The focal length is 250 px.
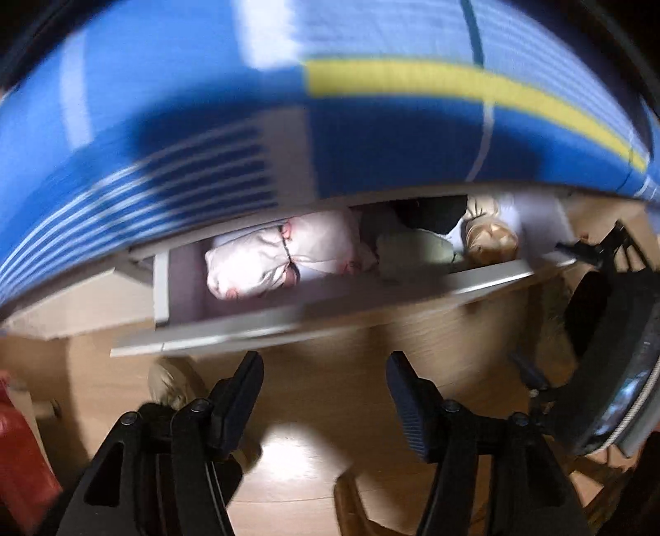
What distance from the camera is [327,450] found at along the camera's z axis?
0.32 m

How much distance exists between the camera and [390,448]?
1.053 ft
